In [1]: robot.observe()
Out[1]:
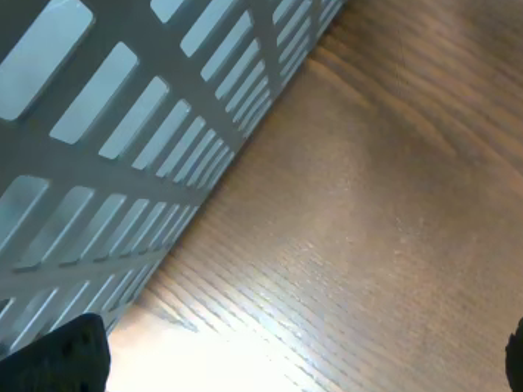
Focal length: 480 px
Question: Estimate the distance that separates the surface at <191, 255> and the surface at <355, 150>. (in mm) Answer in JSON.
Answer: {"answer_mm": 127}

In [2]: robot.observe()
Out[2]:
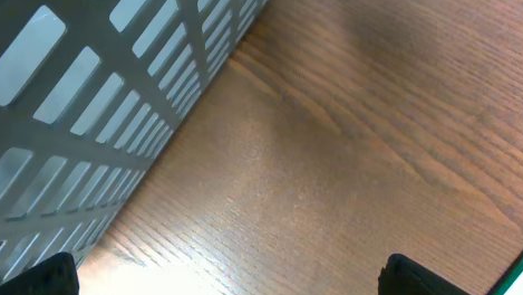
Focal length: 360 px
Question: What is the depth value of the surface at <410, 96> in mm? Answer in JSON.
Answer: {"answer_mm": 326}

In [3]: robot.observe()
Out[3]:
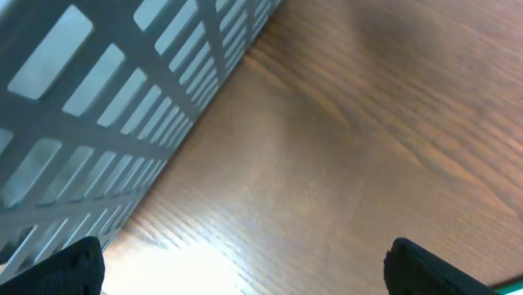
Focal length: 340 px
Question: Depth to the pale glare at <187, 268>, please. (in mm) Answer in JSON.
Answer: {"answer_mm": 301}

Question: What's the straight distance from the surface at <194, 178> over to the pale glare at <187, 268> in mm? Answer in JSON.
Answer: {"answer_mm": 80}

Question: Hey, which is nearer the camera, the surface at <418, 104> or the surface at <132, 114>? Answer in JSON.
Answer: {"answer": "surface at <132, 114>"}

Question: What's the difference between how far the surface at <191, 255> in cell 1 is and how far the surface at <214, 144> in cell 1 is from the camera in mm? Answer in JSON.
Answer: {"answer_mm": 74}

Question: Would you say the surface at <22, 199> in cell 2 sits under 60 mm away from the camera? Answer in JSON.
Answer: {"answer": false}

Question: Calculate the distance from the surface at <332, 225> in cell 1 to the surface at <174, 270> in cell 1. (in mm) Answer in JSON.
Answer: {"answer_mm": 107}

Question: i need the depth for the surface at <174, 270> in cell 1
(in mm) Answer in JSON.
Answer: {"answer_mm": 322}

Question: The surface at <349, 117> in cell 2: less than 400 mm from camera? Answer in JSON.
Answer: {"answer": true}

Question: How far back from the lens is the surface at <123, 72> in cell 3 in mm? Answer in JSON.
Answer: {"answer_mm": 139}

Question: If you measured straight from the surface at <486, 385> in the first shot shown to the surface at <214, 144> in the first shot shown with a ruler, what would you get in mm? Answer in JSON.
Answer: {"answer_mm": 215}

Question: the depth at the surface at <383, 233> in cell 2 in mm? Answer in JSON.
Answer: {"answer_mm": 306}

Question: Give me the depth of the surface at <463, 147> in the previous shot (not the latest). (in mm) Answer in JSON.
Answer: {"answer_mm": 319}

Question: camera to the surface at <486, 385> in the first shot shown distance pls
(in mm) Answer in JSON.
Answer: {"answer_mm": 281}

